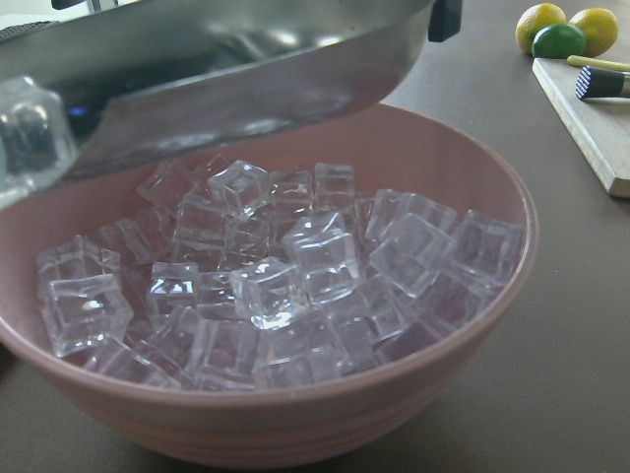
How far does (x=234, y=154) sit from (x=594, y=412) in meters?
0.218

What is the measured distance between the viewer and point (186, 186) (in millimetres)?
241

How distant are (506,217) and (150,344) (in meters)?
0.147

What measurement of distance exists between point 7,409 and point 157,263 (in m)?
0.095

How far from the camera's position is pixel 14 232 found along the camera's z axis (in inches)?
7.01

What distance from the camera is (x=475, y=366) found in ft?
0.743

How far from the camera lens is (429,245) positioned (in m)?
0.174

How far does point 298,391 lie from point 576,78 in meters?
0.567

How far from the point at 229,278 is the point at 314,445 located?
0.279 ft

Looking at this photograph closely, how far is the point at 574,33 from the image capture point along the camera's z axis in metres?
0.586

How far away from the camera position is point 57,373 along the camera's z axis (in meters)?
0.110

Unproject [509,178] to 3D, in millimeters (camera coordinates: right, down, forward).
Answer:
(77, -24, 182)

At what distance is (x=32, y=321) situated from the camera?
162 mm

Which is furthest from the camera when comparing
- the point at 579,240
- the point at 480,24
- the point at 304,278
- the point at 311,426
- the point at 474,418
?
the point at 480,24

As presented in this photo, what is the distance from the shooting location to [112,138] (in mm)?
118

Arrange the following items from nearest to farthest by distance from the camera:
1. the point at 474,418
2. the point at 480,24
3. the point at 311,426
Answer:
the point at 311,426 < the point at 474,418 < the point at 480,24

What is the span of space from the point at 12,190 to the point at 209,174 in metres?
0.137

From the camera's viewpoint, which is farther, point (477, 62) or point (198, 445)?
point (477, 62)

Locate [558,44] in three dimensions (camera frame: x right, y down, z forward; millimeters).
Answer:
(314, -251, 588)

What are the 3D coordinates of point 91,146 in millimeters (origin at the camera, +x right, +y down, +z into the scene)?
(-57, -24, 117)

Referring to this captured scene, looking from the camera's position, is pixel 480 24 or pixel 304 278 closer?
pixel 304 278

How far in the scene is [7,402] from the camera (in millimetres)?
211

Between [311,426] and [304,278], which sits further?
[304,278]
